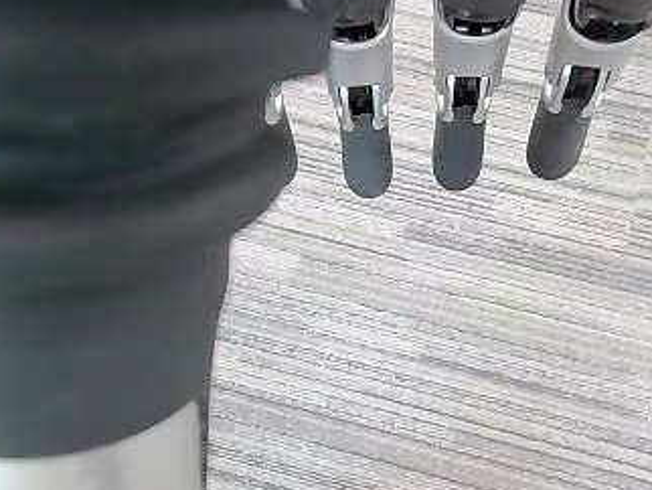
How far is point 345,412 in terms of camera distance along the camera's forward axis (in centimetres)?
56.1

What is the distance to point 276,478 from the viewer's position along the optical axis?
21.45 inches

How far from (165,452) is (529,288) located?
56.3 cm

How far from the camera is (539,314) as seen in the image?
22.72 inches

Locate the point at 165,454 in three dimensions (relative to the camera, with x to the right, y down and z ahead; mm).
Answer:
(-16, 21, 62)

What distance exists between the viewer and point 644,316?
1.864 ft

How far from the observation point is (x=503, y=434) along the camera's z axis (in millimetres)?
542

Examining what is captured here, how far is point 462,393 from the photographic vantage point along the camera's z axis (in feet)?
1.830

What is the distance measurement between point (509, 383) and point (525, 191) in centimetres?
18.5

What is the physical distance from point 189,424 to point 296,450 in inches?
20.29

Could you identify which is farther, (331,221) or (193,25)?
(331,221)

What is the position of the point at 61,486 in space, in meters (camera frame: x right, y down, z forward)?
(-0.025, 0.023, 0.058)

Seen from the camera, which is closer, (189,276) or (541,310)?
(189,276)

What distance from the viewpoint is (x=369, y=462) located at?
1.780 feet

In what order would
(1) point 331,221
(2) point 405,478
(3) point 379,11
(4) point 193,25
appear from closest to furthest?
(4) point 193,25 → (3) point 379,11 → (2) point 405,478 → (1) point 331,221

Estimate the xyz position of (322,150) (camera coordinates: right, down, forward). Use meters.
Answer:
(-0.003, -0.090, 0.657)

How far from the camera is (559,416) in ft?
1.781

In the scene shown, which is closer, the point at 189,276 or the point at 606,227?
the point at 189,276

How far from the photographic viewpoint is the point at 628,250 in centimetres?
59.2

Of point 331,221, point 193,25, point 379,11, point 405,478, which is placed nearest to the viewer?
point 193,25

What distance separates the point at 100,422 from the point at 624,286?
23.58 inches

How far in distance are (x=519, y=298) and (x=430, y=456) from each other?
167mm

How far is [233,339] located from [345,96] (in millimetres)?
445
